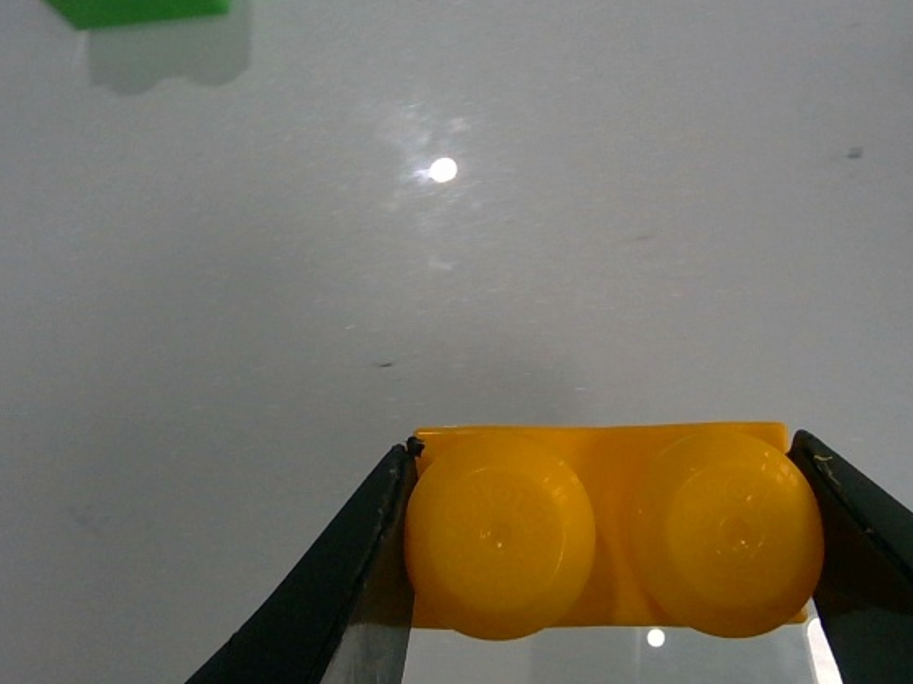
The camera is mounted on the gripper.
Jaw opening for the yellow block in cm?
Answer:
2.8 centimetres
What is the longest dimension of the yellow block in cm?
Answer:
5.4 centimetres
